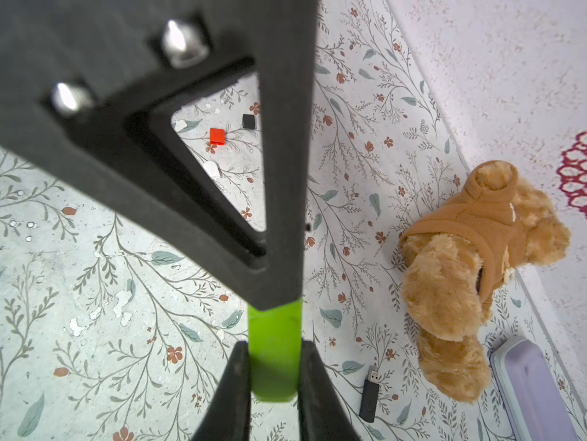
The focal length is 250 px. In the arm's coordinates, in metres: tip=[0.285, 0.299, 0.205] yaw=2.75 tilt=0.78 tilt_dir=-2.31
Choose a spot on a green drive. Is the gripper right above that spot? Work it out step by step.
Green drive: pixel (274, 325)
Going straight down, the gripper lands at: (276, 356)
Offset right in the picture ≈ -0.005 m
Offset up in the picture ≈ 0.013 m
Picture right, in the arm's axes = (cos(yaw), sin(yaw)) = (cos(2.75), sin(2.75)) = (-0.924, 0.382)
Picture up, in the arm's axes = (-sin(yaw), cos(yaw)) = (-0.382, -0.924)
Move = offset right × picture right + offset up × picture up = -0.005 × (-0.924, 0.382) + 0.013 × (-0.382, -0.924) = (0.000, -0.014) m
Target = tip + move = (0.285, 0.299) + (0.000, -0.014) = (0.285, 0.285) m
Length of the move = √(0.000² + (-0.014)²) = 0.014 m
Lined up (within 0.02 m)? 0.014 < 0.02, so yes
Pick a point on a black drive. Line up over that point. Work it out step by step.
Black drive: pixel (368, 394)
Going straight down, the gripper lands at: (276, 356)
Offset right in the picture ≈ 0.180 m
Offset up in the picture ≈ -0.091 m
Picture right, in the arm's axes = (cos(yaw), sin(yaw)) = (cos(2.75), sin(2.75)) = (-0.924, 0.382)
Picture up, in the arm's axes = (-sin(yaw), cos(yaw)) = (-0.382, -0.924)
Move = offset right × picture right + offset up × picture up = 0.180 × (-0.924, 0.382) + (-0.091) × (-0.382, -0.924) = (-0.132, 0.153) m
Target = tip + move = (0.285, 0.299) + (-0.132, 0.153) = (0.153, 0.452) m
Length of the move = √((-0.132)² + 0.153²) = 0.202 m
Lined up already (within 0.02 m)? 0.202 ≥ 0.02, so no
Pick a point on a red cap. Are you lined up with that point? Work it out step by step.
Red cap: pixel (218, 136)
Going straight down, the gripper lands at: (276, 356)
Offset right in the picture ≈ -0.017 m
Offset up in the picture ≈ 0.185 m
Picture right, in the arm's axes = (cos(yaw), sin(yaw)) = (cos(2.75), sin(2.75)) = (-0.924, 0.382)
Picture up, in the arm's axes = (-sin(yaw), cos(yaw)) = (-0.382, -0.924)
Move = offset right × picture right + offset up × picture up = -0.017 × (-0.924, 0.382) + 0.185 × (-0.382, -0.924) = (-0.055, -0.177) m
Target = tip + move = (0.285, 0.299) + (-0.055, -0.177) = (0.230, 0.122) m
Length of the move = √((-0.055)² + (-0.177)²) = 0.185 m
Lined up (within 0.02 m)? 0.185 ≥ 0.02, so no
